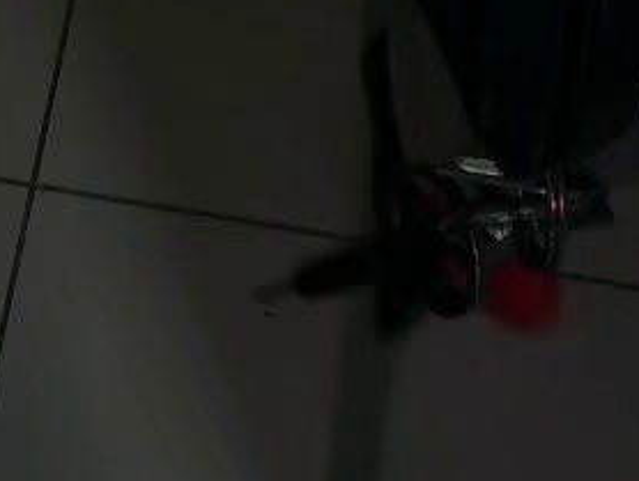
Query: I'd like the distance from the camera to pixel x=378, y=466. (Unit: inches) Return JSON.
Result: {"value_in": 24.0}
Query: If you stretched a string from pixel x=359, y=413 straight to pixel x=378, y=466, how long would it be, in inches? Return JSON.
Result: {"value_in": 1.5}
Query: I'd like the distance from the camera to pixel x=339, y=373. (Unit: inches) Return JSON.
Result: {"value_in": 24.2}
Query: Estimate the distance between the camera and pixel x=633, y=337. (Unit: inches) Return JSON.
Result: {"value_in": 24.1}
